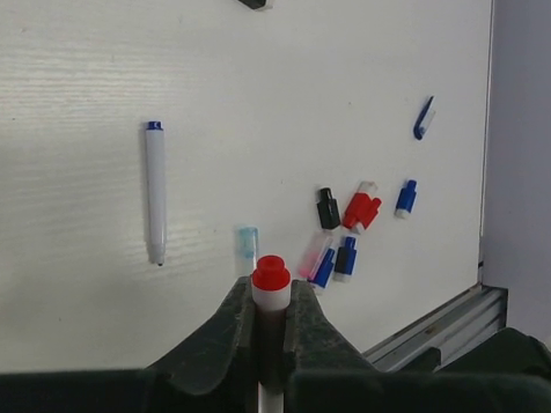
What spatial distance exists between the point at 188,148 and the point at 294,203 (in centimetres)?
10.3

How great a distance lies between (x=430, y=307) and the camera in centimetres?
52.9

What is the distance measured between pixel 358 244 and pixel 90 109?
0.259 meters

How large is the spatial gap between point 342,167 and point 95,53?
0.706 feet

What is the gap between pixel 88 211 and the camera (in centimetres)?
24.6

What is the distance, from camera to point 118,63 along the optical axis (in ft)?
0.826

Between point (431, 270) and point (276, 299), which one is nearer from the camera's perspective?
point (276, 299)

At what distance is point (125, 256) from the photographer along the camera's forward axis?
0.861ft

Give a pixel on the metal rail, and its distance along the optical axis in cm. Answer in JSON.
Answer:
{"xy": [441, 318], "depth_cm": 54.0}

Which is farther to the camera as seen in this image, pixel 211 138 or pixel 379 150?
pixel 379 150

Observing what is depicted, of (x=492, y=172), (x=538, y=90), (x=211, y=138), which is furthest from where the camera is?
(x=492, y=172)

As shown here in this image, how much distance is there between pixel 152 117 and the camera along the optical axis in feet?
0.877

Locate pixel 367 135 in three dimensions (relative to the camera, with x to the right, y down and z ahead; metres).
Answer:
(0.083, -0.063, 0.411)

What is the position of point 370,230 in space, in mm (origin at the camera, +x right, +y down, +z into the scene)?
(91, 23, 429)

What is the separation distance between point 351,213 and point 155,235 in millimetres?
186

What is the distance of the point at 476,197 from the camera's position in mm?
588

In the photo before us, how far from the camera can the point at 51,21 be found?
22.8 centimetres

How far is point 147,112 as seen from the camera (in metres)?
0.265
